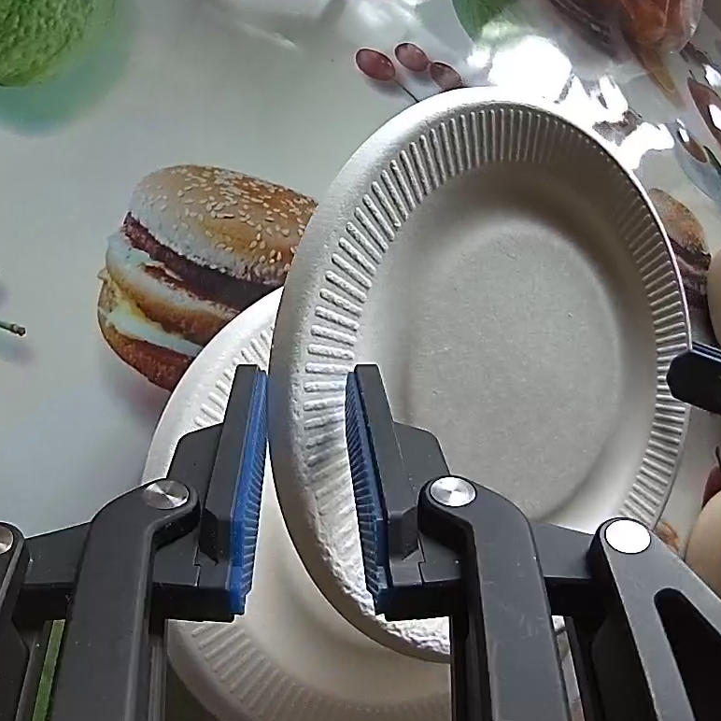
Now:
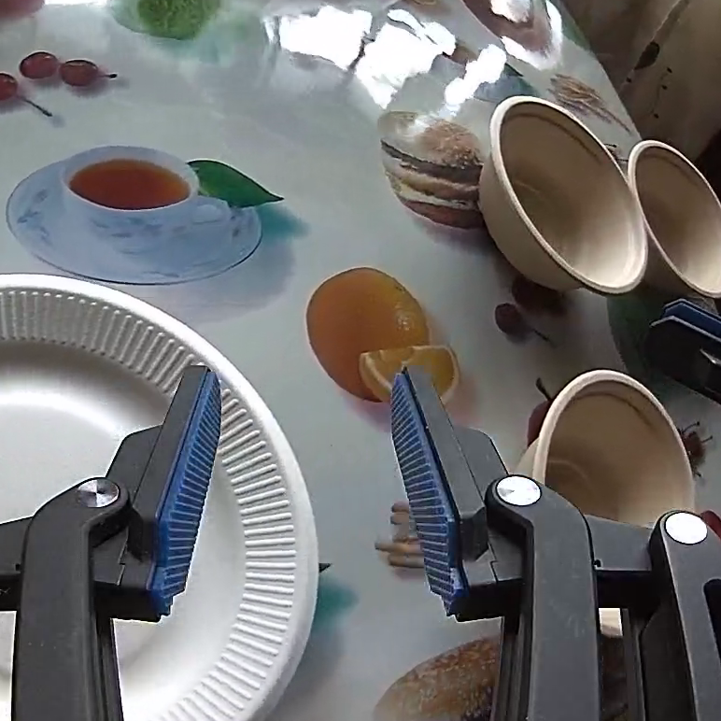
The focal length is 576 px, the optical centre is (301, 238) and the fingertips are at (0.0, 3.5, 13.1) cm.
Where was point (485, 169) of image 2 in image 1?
[717, 260]
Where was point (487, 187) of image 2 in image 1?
out of view
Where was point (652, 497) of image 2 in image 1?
out of view
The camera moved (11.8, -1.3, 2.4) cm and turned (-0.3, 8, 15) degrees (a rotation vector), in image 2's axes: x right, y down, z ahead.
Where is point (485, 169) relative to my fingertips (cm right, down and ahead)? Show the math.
Match in image 1: (717, 260)
Lens distortion: too large to triangulate
Estimated depth ≈ 30.3 cm
Right of the camera ≈ 10.1 cm
Down from the camera ≈ -3.8 cm
From the fingertips = (right, down, depth) - fingertips = (10.1, -3.8, 30.3) - (0.0, 3.5, 13.1) = (10.1, -7.3, 17.2) cm
Is that point where the fingertips would close? no
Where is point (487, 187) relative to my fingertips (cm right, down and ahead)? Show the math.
Match in image 1: out of view, so can't triangulate
Estimated depth ≈ 30.1 cm
Right of the camera ≈ 10.1 cm
Down from the camera ≈ -2.8 cm
From the fingertips = (right, down, depth) - fingertips = (10.1, -2.8, 30.1) - (0.0, 3.5, 13.1) = (10.1, -6.3, 17.0) cm
Is that point where the fingertips would close? no
